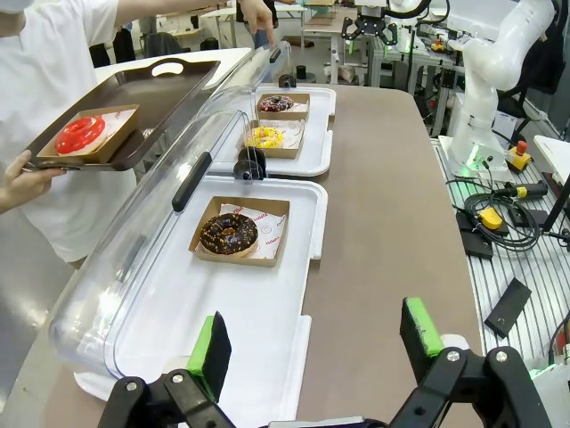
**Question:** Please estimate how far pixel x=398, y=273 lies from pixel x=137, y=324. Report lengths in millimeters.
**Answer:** I get 402 millimeters.

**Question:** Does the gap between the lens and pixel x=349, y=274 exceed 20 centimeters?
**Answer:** yes

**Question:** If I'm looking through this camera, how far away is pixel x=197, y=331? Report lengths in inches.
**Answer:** It's 16.3 inches away.

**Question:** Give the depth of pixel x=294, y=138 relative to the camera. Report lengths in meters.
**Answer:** 0.745 meters or so.

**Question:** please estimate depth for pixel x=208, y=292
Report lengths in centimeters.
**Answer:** It's 46.1 centimeters away.

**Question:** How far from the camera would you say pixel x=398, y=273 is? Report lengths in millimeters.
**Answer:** The depth is 476 millimeters.

